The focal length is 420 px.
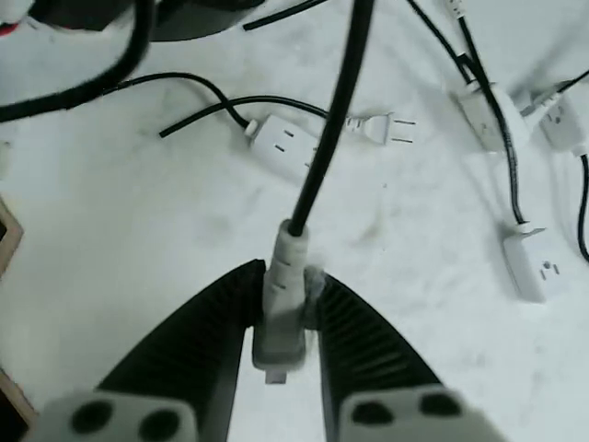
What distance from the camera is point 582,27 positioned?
36.7 centimetres

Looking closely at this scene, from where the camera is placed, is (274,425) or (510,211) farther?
(510,211)

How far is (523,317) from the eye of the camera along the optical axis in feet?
0.988

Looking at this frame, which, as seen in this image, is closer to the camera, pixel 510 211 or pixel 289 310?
pixel 289 310

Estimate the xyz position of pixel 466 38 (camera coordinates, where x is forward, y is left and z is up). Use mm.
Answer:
(335, -141, 142)

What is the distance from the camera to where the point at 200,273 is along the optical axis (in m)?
0.260

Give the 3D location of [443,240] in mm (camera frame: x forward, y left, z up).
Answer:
(299, -110, -18)

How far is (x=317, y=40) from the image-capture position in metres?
0.311

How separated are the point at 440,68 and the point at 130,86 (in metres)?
0.229

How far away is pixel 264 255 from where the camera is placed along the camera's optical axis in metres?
0.271

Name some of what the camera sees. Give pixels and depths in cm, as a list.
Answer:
- plug [279,314]: 12.0 cm

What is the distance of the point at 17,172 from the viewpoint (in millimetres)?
250

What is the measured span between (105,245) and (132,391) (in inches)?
7.40

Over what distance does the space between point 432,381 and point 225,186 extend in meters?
0.209

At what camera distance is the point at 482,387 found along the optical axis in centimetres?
28.6

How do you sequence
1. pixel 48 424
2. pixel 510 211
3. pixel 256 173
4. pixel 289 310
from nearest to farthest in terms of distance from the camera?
pixel 48 424, pixel 289 310, pixel 256 173, pixel 510 211

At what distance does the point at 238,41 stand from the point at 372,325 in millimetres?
251

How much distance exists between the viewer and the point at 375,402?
0.256ft
